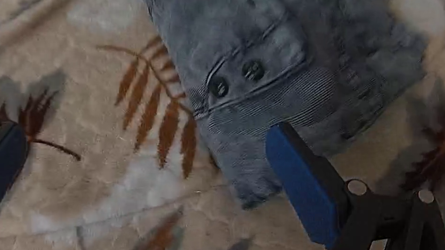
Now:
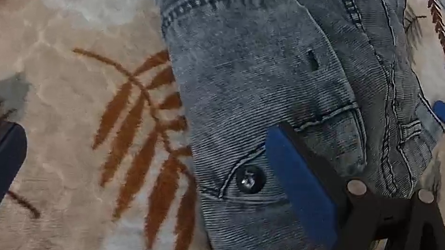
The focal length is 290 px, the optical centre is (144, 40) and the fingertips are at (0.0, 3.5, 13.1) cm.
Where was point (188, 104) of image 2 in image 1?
[173, 54]
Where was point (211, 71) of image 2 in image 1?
[179, 25]
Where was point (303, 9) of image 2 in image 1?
out of view
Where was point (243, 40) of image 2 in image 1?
[199, 3]
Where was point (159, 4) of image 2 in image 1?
[145, 0]
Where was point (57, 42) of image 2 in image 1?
[83, 44]
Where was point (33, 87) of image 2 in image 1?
[69, 75]
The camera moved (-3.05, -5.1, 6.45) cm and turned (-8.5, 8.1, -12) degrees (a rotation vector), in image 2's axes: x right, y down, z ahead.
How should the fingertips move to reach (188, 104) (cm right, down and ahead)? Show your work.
Match in image 1: (173, 54)
Lens distortion: small
Corrected for the turn = (173, 54) rotated by (8.5, -8.1, 12) degrees = (133, 13)
Parallax in y = 13 - 104 = -91 px
Pixels from centre = 13 - 40 = -27 px
Depth = (focal length * move down - pixels from centre * move ahead) / parallax = (290 * (-5.1) - (-27) * 6.45) / (-91) = (-1479 - (-174.15)) / (-91) = -1304.85 / (-91) = 14.3 cm
Right of the camera = (x - centre x) * depth / focal length = (188 - 144) * 14.3 / 290 = 2.2 cm
Down from the camera = (y - centre y) * depth / focal length = (104 - 40) * 14.3 / 290 = 3.2 cm
Offset = (right, down, depth) - fingertips = (2.2, 3.2, 14.3) - (0.0, 3.5, 13.1) = (2.2, -0.3, 1.2) cm
Would closing now pinch that exact spot? maybe
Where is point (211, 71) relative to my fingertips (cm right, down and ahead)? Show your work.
Match in image 1: (179, 25)
Lens distortion: small
Corrected for the turn = (179, 25) rotated by (8.5, -8.1, 12) degrees = (145, -15)
Parallax in y = -15 - 71 = -86 px
Pixels from centre = -15 - 40 = -55 px
Depth = (focal length * move down - pixels from centre * move ahead) / parallax = (290 * (-5.1) - (-55) * 6.45) / (-86) = (-1479 - (-354.75)) / (-86) = -1124.25 / (-86) = 13.1 cm
Right of the camera = (x - centre x) * depth / focal length = (211 - 144) * 13.1 / 290 = 3.0 cm
Down from the camera = (y - centre y) * depth / focal length = (71 - 40) * 13.1 / 290 = 1.4 cm
Offset = (right, down, depth) - fingertips = (3.0, 1.4, 13.1) - (0.0, 3.5, 13.1) = (3.0, -2.1, 0.0) cm
Would closing now pinch that exact spot? no
